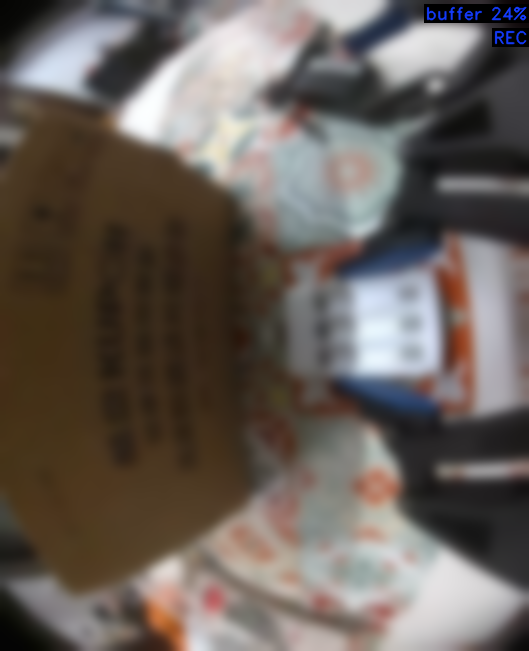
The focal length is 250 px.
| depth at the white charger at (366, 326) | 111 millimeters. |
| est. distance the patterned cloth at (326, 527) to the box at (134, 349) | 158 millimeters. |
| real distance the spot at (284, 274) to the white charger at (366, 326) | 58 millimeters. |
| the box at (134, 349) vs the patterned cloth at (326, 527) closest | The box. |
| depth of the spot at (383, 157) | 110 millimeters. |
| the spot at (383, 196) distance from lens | 112 millimeters. |
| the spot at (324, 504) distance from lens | 127 millimeters. |
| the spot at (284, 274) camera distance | 143 millimeters. |
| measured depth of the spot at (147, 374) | 97 millimeters. |
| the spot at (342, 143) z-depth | 122 millimeters. |
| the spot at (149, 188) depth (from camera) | 99 millimeters. |
